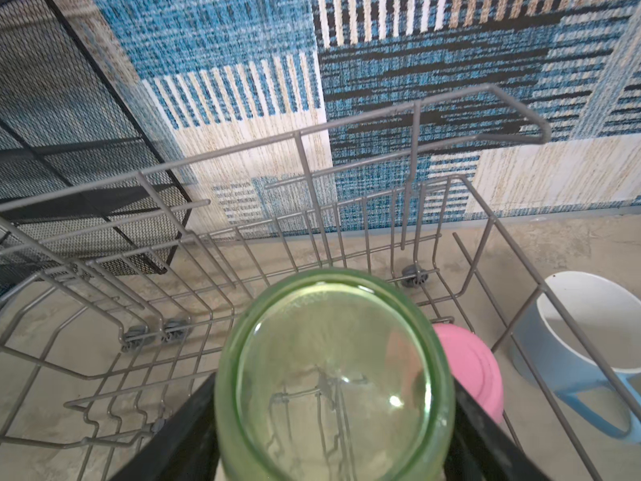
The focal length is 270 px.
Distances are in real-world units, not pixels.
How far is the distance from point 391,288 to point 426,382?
0.080 feet

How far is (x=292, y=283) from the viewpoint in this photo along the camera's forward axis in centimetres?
8.3

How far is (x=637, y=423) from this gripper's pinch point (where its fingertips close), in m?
0.244

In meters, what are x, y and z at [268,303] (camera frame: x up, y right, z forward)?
(-0.018, -0.015, 0.081)

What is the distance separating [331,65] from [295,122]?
0.264ft

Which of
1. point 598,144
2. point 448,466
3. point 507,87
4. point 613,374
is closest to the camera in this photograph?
point 448,466

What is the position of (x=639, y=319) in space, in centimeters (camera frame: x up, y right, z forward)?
(-6.1, 26.5, 21.6)

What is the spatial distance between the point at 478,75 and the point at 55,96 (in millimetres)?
516

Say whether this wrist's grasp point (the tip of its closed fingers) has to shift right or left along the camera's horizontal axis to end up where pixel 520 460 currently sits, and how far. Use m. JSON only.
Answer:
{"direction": "right", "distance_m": 0.038}

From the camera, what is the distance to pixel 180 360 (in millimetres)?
364

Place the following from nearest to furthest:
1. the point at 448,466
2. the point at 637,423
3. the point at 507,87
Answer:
the point at 448,466
the point at 637,423
the point at 507,87

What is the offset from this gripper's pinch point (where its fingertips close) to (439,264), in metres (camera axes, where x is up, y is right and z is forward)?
(0.016, 0.171, 0.293)

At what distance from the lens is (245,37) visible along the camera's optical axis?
0.294 meters

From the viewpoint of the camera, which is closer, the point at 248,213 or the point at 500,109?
the point at 500,109

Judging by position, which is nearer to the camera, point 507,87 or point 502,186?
point 507,87

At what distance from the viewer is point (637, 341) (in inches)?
8.37

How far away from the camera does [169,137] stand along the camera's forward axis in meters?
0.382

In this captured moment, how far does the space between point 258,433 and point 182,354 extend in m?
0.358

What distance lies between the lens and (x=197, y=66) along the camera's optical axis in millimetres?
317

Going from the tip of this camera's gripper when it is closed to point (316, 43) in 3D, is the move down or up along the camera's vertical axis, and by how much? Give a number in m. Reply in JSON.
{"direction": "up", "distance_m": 0.251}

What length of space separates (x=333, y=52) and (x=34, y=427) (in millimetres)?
552

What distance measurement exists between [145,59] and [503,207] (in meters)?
0.536

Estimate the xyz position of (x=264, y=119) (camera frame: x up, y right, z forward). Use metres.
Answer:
(0.149, -0.073, 0.357)

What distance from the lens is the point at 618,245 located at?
0.359m

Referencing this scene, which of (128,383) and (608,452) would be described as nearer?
(608,452)

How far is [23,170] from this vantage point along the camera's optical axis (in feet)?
1.317

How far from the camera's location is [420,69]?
0.306m
